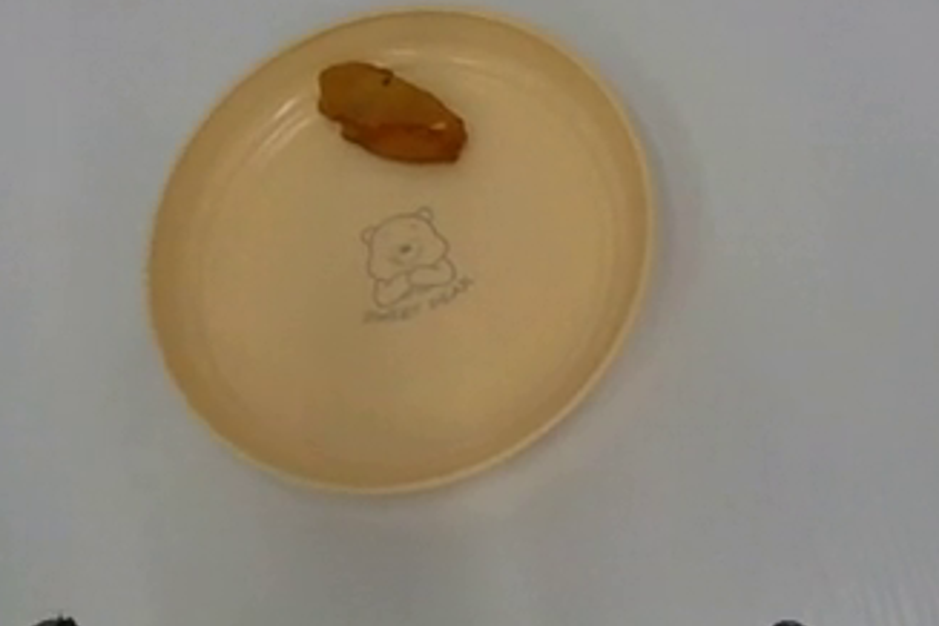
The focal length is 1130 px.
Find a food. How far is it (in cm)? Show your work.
Location: (386, 113)
Endpoints: (373, 149), (406, 82)
Span in pixels = sqrt((406 - 373)^2 + (149 - 82)^2) = 75 px
True span: about 2.9 cm
Depth = focal length * true span / span in pixels = 1130 * 2.9 / 75 = 43.7 cm
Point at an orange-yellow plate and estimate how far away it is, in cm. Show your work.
Location: (377, 325)
Endpoints: (153, 249), (650, 249)
Span in pixels = 650 - 153 = 497 px
True span: about 19.7 cm
Depth = focal length * true span / span in pixels = 1130 * 19.7 / 497 = 44.8 cm
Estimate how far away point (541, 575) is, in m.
0.409
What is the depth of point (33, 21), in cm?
52.4
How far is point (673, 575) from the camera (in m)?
0.398
